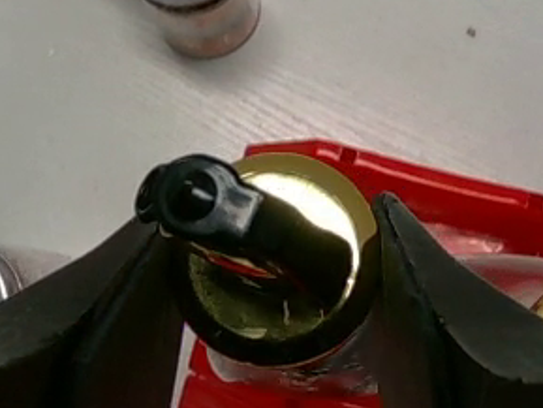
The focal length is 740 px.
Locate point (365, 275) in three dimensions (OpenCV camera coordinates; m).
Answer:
(0.015, 0.011, 0.119)

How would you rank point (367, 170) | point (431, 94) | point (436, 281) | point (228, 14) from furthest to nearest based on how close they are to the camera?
point (431, 94) > point (228, 14) > point (367, 170) > point (436, 281)

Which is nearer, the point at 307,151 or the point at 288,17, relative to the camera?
the point at 307,151

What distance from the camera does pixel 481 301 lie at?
9.1cm

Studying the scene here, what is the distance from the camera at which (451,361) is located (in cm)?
6.9

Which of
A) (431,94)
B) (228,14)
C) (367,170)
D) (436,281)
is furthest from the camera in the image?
(431,94)

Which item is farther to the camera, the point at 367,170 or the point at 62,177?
the point at 62,177

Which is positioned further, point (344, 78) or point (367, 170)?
point (344, 78)

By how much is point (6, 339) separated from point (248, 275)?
0.151 ft

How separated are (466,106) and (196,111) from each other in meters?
0.158

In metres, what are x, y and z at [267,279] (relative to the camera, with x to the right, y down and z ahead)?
(0.000, 0.012, 0.118)

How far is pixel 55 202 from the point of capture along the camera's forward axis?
43.1 cm

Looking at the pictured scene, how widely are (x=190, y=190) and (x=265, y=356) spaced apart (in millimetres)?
35

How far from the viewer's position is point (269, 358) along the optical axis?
0.120 m

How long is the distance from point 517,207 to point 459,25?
0.143 metres

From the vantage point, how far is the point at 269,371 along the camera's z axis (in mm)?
125

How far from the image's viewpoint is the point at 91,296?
0.307 feet

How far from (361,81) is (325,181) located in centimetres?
31.1

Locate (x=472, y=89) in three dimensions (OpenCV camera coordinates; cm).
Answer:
(11.8, -6.7, 42.1)

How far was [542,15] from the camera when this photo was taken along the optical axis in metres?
0.424

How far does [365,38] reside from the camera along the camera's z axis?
16.94 inches

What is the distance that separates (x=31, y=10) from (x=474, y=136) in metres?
0.278

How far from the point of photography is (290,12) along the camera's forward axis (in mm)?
436
